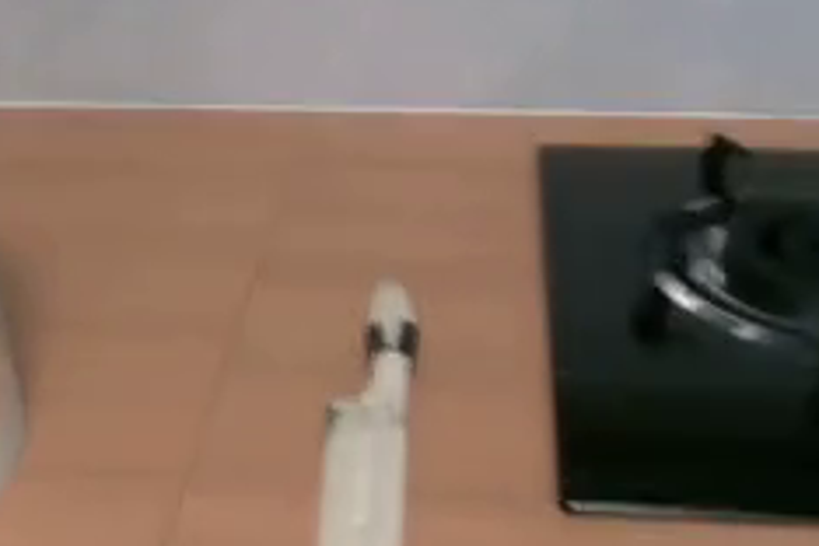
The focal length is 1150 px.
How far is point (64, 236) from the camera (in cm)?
78.8
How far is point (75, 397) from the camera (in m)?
0.64
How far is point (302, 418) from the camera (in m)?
0.62
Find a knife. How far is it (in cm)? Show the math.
Pixel: (362, 439)
Opposite edges: (323, 452), (407, 458)
Span in pixels = √((407 − 323)² + (458 − 452)²) = 84 px
Actual span ≈ 4.2 cm
Distance = focal length × actual span / span in pixels = 1150 × 4.2 / 84 = 57.5 cm
